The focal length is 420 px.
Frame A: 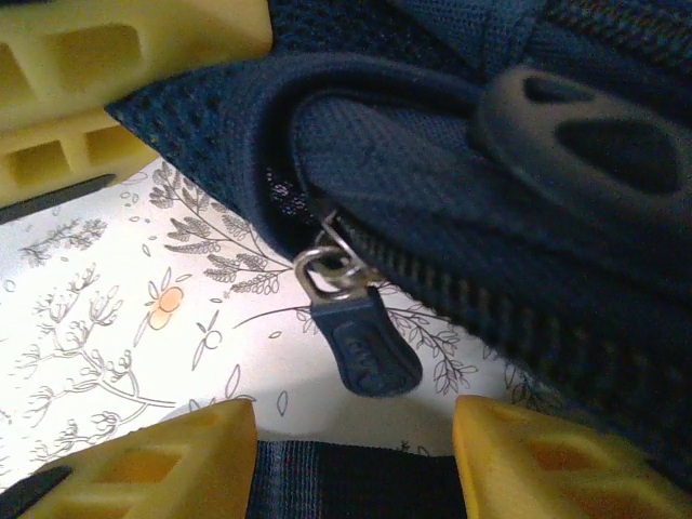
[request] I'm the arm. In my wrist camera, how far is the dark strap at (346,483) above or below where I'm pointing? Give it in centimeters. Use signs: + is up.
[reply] -2.2
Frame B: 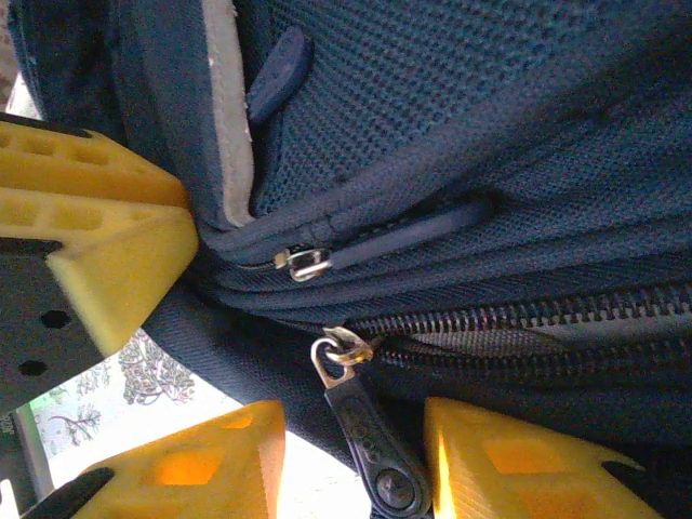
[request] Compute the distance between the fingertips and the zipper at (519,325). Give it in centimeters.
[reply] 4.3
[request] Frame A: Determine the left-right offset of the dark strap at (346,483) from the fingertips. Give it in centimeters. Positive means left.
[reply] +0.2
